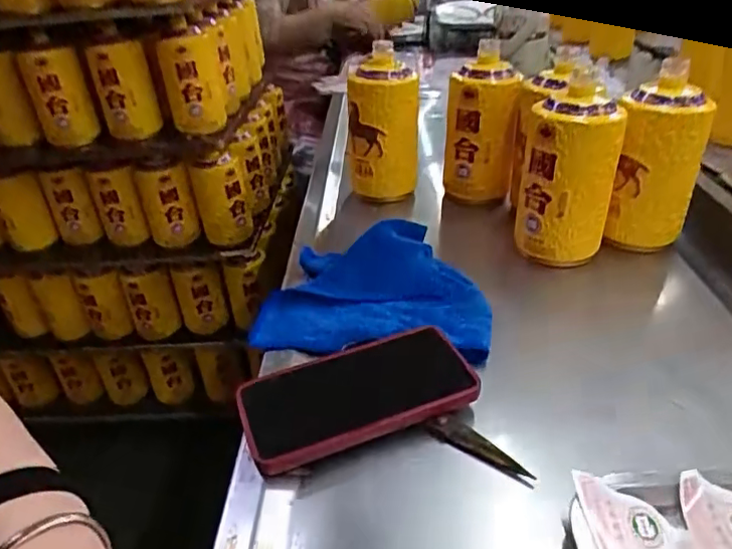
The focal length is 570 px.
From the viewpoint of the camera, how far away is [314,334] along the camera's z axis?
1.650 ft

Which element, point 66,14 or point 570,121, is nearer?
point 570,121

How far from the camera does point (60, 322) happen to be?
1151mm

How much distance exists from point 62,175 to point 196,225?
244 millimetres

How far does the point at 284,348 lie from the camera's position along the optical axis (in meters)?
0.483

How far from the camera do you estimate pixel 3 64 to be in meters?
0.882

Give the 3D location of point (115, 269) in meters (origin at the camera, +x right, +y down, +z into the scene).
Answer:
(-0.465, -0.008, 1.061)

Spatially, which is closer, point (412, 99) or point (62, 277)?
point (412, 99)

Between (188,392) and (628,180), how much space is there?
1.012m

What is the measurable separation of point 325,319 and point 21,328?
3.111 feet

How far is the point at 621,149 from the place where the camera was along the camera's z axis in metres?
0.572

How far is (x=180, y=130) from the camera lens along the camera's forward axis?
93.2 cm

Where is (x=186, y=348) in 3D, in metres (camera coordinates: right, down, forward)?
(-0.373, 0.154, 1.189)

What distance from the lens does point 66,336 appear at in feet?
3.838

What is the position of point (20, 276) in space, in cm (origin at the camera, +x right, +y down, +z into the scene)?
(-66.9, 0.3, 110.9)

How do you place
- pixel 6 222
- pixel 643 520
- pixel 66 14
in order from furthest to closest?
pixel 6 222
pixel 66 14
pixel 643 520

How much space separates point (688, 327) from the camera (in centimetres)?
65.9

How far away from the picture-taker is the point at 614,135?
54.1cm

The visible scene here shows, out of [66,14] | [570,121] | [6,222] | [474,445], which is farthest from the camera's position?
[6,222]

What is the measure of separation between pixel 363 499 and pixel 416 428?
0.199 feet

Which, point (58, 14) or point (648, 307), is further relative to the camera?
point (58, 14)

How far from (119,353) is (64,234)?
0.277 metres

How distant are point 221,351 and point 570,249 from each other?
0.794 meters
